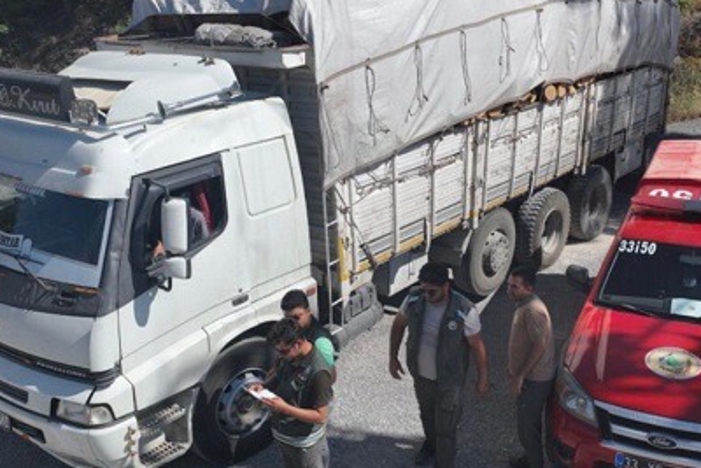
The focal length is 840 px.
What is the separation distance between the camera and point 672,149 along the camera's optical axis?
8647 mm

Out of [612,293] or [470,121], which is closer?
[612,293]

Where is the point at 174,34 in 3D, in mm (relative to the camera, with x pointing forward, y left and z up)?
(7411, 1562, 1774)

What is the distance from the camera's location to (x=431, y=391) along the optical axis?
5654mm

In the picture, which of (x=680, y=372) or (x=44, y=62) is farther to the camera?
(x=44, y=62)

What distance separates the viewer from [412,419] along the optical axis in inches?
268

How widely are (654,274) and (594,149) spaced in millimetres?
4284

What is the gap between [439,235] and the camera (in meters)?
8.24

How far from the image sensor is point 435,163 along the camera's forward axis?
25.6ft

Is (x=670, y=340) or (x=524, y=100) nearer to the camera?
(x=670, y=340)

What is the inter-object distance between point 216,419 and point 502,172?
4.26 m

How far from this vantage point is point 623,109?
36.0ft

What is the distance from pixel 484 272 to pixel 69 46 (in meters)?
18.2

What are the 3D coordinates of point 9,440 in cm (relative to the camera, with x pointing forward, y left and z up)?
(662, 265, -161)

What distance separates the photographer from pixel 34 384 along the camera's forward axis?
17.5 ft

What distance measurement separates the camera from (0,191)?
5.66 meters

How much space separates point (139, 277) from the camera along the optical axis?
17.2 feet

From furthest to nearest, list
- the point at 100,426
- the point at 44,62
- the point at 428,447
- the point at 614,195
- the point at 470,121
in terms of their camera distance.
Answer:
1. the point at 44,62
2. the point at 614,195
3. the point at 470,121
4. the point at 428,447
5. the point at 100,426

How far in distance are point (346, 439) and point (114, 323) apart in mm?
2275

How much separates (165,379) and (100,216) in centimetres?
114

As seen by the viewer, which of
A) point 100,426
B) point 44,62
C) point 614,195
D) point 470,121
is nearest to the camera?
point 100,426

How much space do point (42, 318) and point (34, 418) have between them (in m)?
0.67

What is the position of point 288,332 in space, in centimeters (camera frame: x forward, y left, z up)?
(479, 35, -56)
